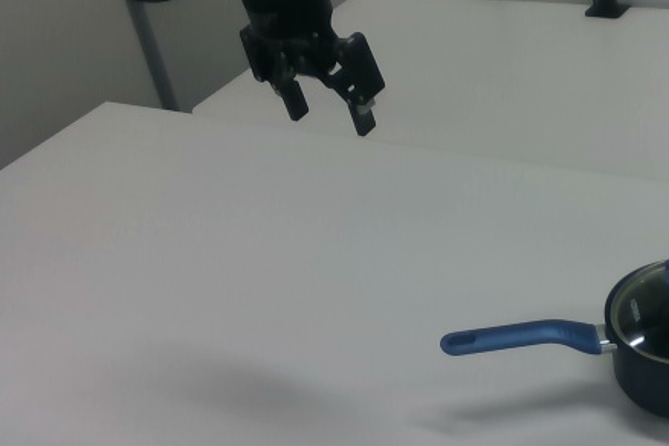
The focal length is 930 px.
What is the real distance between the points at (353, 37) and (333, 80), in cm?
4.8
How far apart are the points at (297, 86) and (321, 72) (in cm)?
9.0
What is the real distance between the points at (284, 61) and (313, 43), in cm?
4.5
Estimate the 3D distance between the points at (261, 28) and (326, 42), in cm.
5.8
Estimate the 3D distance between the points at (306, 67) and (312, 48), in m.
0.021
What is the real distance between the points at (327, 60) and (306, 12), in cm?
5.1
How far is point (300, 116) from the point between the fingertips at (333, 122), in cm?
4.4
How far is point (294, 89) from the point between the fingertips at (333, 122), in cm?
5.4
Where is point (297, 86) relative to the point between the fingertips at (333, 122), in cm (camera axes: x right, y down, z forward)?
-3.8, -3.8, 1.0
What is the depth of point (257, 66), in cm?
91.4
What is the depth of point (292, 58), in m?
0.875
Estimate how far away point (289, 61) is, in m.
0.881
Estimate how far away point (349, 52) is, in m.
0.824
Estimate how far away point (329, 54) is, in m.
0.843
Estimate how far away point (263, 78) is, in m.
0.922
